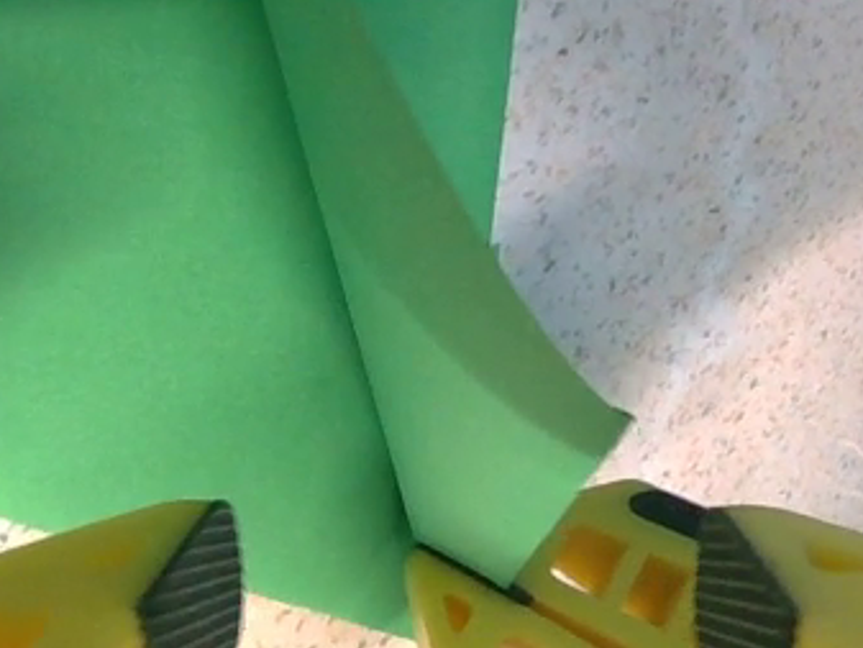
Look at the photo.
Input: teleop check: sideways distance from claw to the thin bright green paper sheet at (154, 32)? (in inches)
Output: Left: 1.4in.
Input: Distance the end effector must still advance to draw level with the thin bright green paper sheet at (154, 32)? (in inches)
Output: 1.7in.
